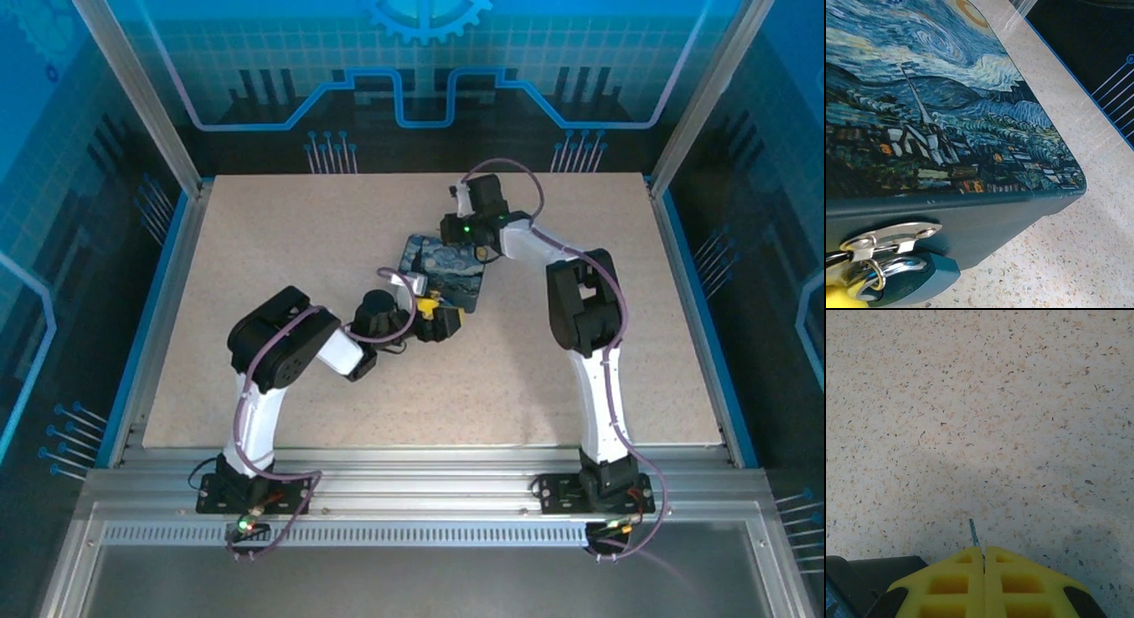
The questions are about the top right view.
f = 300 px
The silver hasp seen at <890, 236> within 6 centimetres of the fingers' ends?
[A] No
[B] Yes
[B]
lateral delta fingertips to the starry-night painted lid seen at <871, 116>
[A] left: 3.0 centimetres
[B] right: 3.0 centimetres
[A]
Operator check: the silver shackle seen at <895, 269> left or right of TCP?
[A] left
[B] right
[A]
